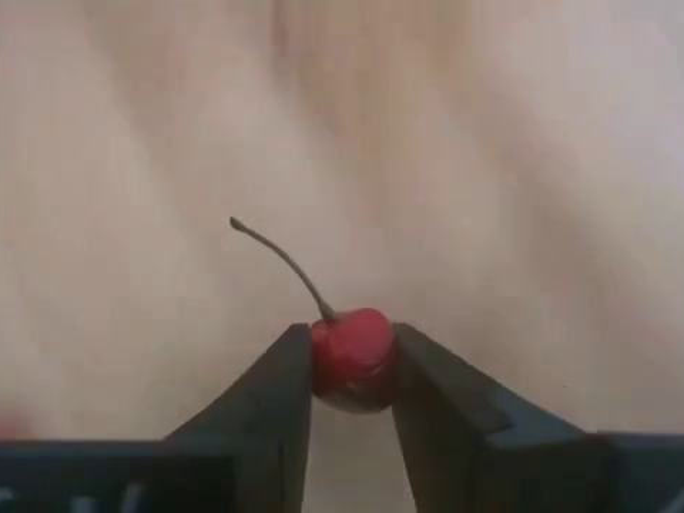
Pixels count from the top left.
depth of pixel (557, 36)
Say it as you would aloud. Thirteen centimetres
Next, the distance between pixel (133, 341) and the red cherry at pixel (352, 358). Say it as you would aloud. Seven centimetres
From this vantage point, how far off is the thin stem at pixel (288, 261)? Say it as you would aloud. Twelve centimetres
